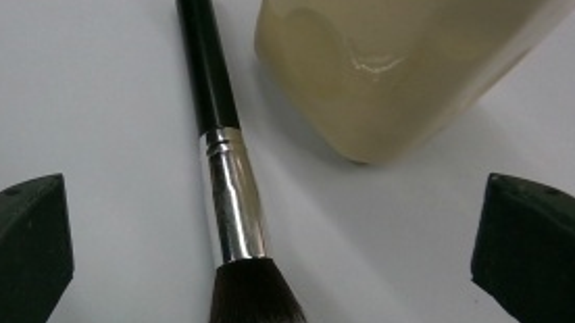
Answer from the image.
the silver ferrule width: 1.7 cm
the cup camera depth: 11.1 cm
